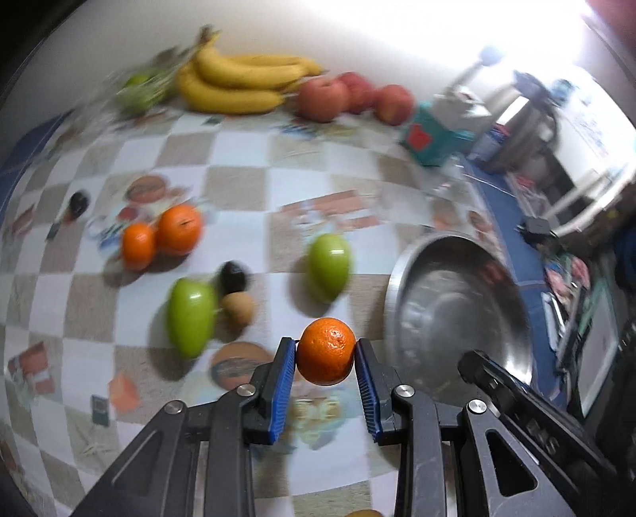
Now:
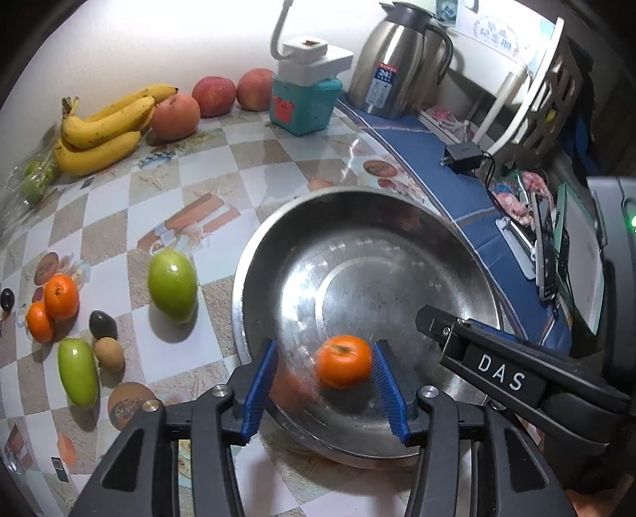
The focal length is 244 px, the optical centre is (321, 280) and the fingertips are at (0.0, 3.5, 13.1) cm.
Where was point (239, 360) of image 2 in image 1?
[389, 349]
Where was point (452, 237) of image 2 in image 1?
[517, 299]
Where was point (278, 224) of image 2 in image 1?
[423, 249]
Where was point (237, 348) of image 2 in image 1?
[386, 341]
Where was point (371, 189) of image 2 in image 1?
[476, 241]
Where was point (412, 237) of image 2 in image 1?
[491, 288]
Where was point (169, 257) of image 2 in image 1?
[335, 239]
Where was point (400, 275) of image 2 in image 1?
[477, 316]
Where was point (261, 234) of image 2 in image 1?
[414, 253]
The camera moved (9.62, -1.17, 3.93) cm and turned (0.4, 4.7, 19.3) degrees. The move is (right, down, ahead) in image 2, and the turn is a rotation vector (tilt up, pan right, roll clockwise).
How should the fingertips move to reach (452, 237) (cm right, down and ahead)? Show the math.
Match in image 1: (517, 299)
Lens distortion: too large to triangulate
Depth ~ 22.6 cm
Right of the camera ~ 13.7 cm
Down from the camera ~ -4.5 cm
From the fingertips = (right, down, depth) - fingertips = (13.7, -4.5, 22.6) - (0.0, 3.5, 13.1) = (13.7, -8.0, 9.5) cm
Between the fingers? no
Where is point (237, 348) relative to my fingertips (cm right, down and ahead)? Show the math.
Match in image 1: (386, 341)
Lens distortion: too large to triangulate
Depth ~ 13.3 cm
Right of the camera ~ -4.9 cm
Down from the camera ~ 4.0 cm
From the fingertips = (right, down, depth) - fingertips = (-4.9, 4.0, 13.3) - (0.0, 3.5, 13.1) = (-4.9, 0.5, 0.2) cm
Between the fingers? maybe
